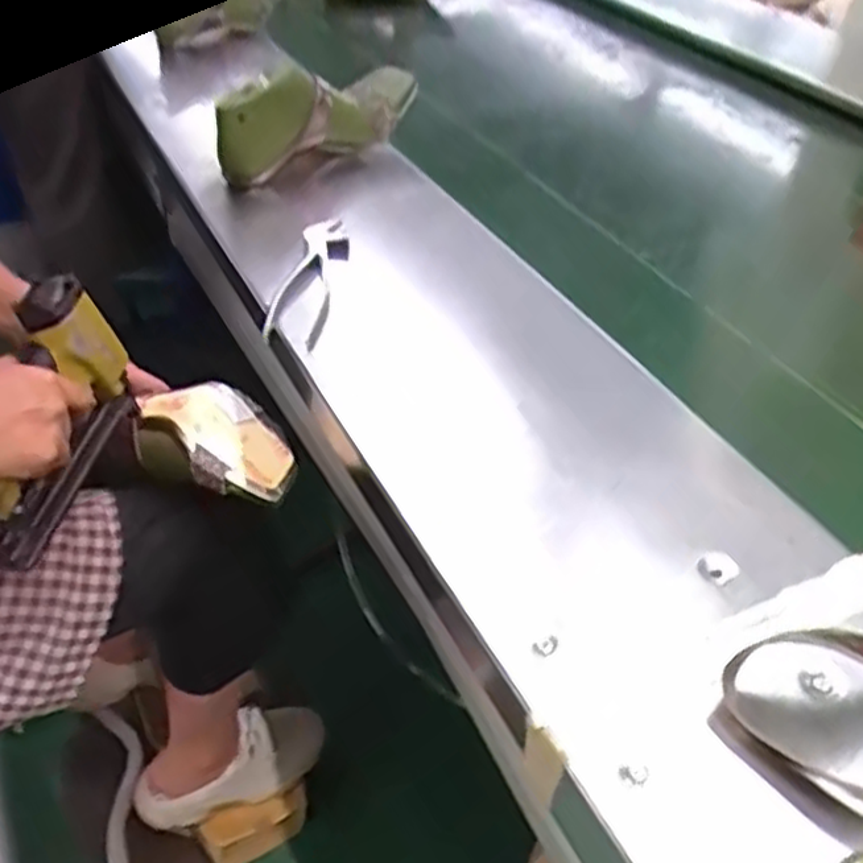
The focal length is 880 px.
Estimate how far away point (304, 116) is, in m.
0.862
